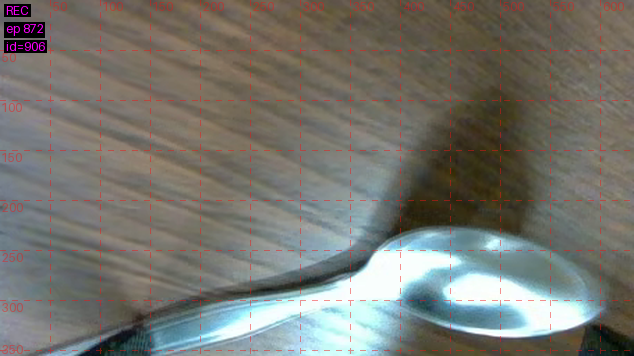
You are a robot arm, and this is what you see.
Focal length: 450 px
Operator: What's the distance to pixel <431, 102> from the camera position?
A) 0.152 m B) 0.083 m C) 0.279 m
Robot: B
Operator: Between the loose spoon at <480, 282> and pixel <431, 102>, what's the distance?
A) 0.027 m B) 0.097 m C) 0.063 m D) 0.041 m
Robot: D
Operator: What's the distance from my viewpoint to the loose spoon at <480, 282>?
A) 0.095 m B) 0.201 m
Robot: A
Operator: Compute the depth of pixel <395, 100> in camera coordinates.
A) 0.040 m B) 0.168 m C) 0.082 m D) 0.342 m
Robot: C
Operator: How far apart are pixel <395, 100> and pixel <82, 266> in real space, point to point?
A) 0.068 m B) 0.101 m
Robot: A
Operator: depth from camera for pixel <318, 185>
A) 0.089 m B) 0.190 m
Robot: A
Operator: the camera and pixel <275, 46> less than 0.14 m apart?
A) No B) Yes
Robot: B
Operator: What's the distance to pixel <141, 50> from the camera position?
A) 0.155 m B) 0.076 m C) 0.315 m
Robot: B
